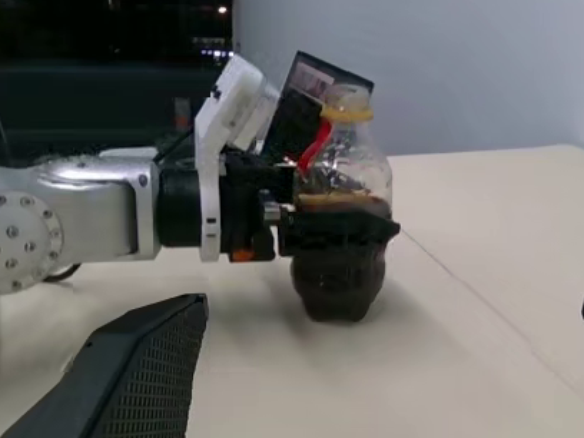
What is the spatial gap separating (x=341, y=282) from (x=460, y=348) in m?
0.088

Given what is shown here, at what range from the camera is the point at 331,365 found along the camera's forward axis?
1.083 feet

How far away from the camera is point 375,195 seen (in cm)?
35.2

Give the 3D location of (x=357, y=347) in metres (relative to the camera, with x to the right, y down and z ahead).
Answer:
(0.041, 0.081, 0.347)

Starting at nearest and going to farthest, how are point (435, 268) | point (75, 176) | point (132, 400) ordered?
point (132, 400)
point (75, 176)
point (435, 268)

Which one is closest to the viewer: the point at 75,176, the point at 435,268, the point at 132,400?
the point at 132,400

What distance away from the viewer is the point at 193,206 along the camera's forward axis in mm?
333

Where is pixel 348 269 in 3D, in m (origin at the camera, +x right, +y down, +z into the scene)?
(0.036, 0.032, 0.354)

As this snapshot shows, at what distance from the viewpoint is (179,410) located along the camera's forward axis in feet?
0.285

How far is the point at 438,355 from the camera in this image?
343 mm

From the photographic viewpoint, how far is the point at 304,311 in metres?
0.384

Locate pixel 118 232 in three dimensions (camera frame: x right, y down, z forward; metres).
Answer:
(-0.097, 0.008, 0.327)

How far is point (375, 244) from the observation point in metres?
0.352

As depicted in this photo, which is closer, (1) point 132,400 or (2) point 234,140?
(1) point 132,400

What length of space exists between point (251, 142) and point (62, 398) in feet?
0.962

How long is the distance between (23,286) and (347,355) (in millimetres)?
185

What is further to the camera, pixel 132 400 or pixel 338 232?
pixel 338 232

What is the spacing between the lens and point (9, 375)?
31.9cm

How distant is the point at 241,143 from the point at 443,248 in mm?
222

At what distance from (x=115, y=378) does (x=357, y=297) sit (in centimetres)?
30.4

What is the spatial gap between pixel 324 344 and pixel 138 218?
134mm

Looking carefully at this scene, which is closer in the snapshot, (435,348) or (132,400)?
(132,400)

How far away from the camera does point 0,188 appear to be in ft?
0.979
